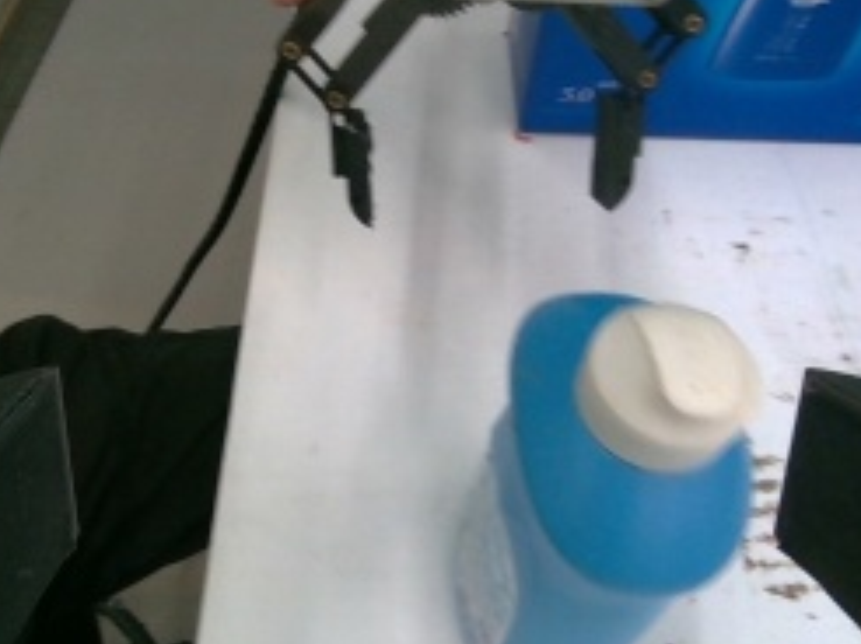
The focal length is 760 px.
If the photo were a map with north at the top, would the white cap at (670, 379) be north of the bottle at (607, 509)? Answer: Yes
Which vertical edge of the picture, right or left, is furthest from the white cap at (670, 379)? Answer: Left
